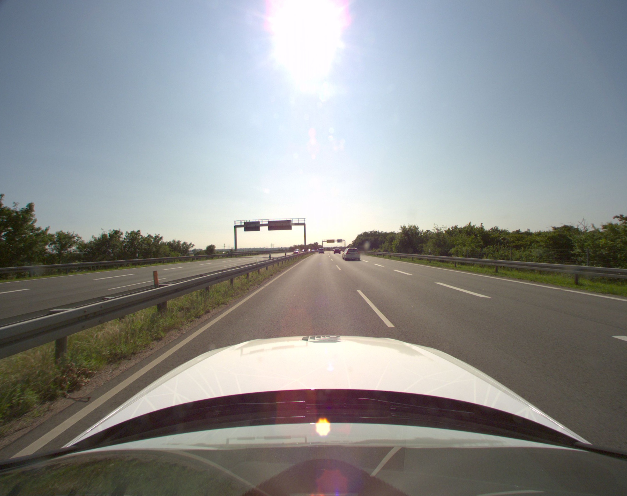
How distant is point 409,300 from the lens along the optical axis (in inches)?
264

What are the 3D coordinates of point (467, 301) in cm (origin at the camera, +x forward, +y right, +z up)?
(660, 421, -151)

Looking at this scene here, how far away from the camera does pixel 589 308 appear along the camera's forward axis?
576 centimetres

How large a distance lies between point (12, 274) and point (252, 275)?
18.5 meters

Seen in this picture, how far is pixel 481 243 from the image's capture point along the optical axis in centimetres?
1962

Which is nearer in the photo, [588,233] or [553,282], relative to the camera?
[553,282]

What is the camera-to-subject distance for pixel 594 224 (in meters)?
10.6

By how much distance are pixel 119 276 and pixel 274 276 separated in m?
10.6

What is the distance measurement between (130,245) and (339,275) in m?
31.2

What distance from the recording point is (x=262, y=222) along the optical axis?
5128cm

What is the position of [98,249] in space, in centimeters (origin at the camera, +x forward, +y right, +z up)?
(2386, -2236, -25)

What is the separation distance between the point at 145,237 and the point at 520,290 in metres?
35.3

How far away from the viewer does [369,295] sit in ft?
24.5

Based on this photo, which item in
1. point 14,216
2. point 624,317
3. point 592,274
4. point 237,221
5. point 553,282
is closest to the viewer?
point 624,317

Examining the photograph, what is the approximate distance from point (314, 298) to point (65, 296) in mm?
9549

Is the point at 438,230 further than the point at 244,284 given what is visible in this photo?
Yes

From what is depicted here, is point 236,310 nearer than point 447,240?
Yes

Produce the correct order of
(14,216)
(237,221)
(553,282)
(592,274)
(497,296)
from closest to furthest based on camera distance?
(497,296) → (592,274) → (553,282) → (14,216) → (237,221)

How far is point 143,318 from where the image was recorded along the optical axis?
15.3 feet

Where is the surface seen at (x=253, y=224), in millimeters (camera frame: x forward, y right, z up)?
(52157, -14400, 4863)

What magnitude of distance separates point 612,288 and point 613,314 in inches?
166

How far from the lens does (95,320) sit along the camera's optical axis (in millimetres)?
3182

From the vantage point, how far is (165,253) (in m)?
35.4
